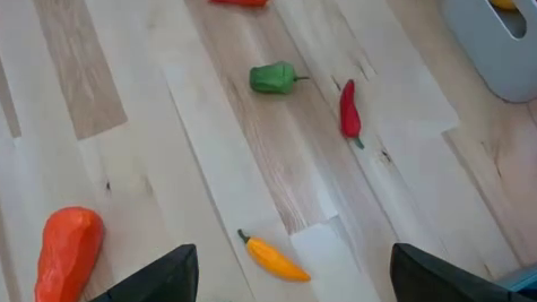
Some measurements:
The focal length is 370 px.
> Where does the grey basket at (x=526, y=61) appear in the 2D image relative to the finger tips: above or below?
above
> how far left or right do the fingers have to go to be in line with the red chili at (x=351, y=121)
right by 63 millimeters
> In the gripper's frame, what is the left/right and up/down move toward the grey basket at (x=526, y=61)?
right by 187 millimeters, up by 56 millimeters
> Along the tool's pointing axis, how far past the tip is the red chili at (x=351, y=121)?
around 211 millimeters
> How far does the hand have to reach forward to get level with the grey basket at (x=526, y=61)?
around 195 millimeters
